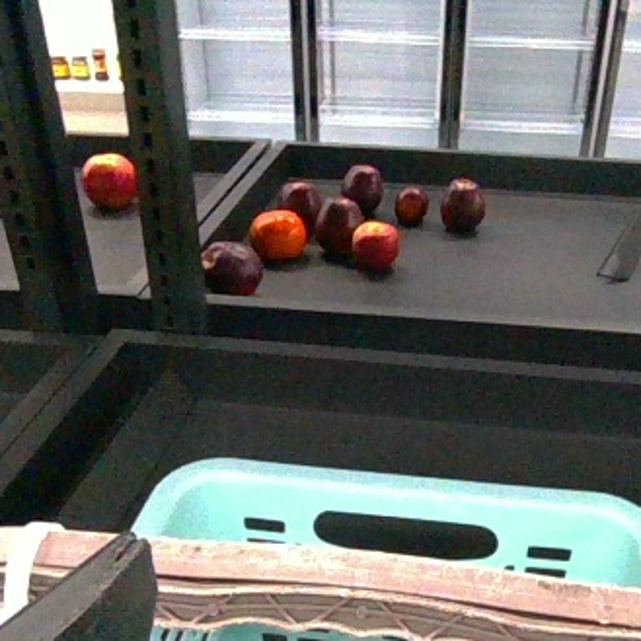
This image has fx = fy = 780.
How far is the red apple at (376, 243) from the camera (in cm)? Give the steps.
Actual span ≈ 7.5 cm
Edge pixels: (376, 223), (376, 271)
Span in the image = 271 - 223 = 48 px
Depth = focal length * actual span / span in the image = 780 * 7.5 / 48 = 121.9 cm
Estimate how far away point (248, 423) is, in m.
0.84
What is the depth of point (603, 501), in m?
0.44
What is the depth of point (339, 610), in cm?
23.6
